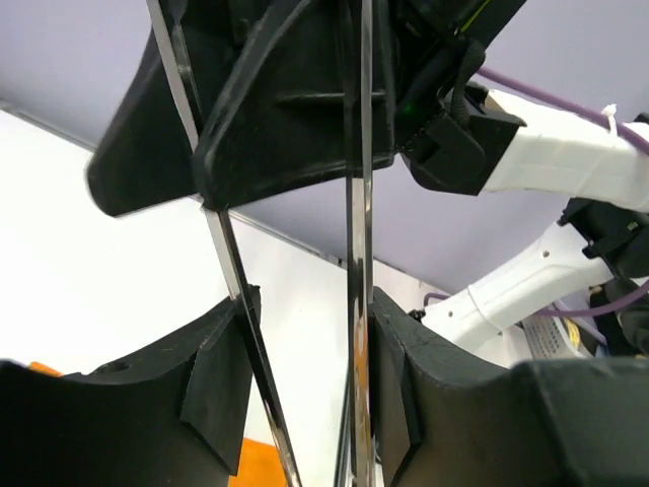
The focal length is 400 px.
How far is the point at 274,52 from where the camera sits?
10.1cm

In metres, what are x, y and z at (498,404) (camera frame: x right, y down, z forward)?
(0.017, 0.016, 0.040)

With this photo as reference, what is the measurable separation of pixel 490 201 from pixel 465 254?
12.0cm

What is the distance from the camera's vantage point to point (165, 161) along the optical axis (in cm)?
11.6

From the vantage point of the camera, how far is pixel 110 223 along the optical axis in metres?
0.569

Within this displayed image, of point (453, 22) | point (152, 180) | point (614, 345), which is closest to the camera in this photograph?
point (152, 180)

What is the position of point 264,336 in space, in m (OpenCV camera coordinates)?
(-0.088, 0.121, 0.551)

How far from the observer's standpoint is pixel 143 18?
604mm

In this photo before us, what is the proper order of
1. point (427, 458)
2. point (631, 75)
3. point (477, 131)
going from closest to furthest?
point (427, 458)
point (477, 131)
point (631, 75)

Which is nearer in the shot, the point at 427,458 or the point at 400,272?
the point at 427,458

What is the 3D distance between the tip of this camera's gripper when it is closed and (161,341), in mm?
66

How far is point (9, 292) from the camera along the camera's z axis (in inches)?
17.22

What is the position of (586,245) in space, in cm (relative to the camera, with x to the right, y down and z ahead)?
(25.1, -0.4, 38.1)

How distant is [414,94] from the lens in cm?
22.7

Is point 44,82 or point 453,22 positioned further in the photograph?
point 44,82

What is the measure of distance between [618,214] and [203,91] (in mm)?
391

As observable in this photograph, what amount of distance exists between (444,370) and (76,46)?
79.9cm

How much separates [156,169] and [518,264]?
15.85 inches

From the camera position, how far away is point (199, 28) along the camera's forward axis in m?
0.123

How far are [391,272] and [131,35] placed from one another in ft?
1.984

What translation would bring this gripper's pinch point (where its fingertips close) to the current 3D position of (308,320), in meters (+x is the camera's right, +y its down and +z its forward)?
(-0.023, 0.093, 0.462)

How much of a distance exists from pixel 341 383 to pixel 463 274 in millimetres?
372

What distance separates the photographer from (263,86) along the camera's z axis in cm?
9.8

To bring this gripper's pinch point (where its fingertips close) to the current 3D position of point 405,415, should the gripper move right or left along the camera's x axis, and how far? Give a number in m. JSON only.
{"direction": "right", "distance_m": 0.020}

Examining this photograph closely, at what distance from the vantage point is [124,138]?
10.6 cm

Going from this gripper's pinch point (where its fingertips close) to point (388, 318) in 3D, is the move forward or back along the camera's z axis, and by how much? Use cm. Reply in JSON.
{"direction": "back", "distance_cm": 4.4}

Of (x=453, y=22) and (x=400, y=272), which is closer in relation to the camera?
(x=453, y=22)
